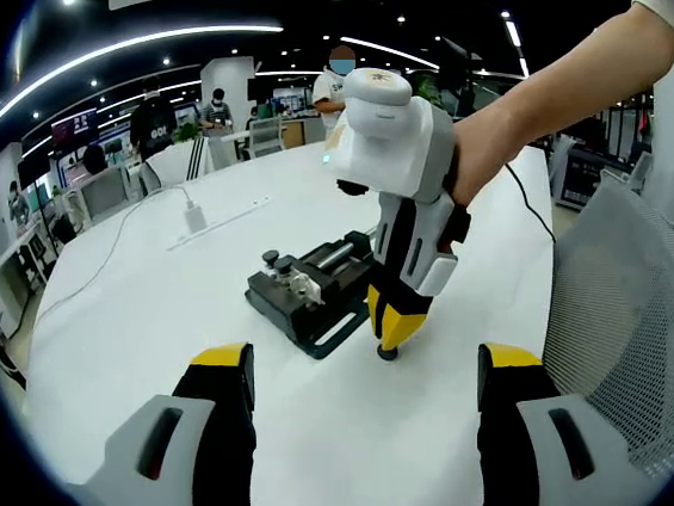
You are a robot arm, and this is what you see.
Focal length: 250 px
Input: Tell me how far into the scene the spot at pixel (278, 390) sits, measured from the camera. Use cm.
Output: 19.2 centimetres.
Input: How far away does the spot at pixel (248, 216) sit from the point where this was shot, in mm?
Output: 520 millimetres.
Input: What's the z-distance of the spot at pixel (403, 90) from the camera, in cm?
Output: 10.3 centimetres.
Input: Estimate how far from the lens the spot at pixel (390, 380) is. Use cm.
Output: 19.3 centimetres.
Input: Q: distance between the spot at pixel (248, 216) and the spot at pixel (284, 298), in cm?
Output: 34.4 centimetres.
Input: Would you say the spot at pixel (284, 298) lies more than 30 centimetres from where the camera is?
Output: Nope.
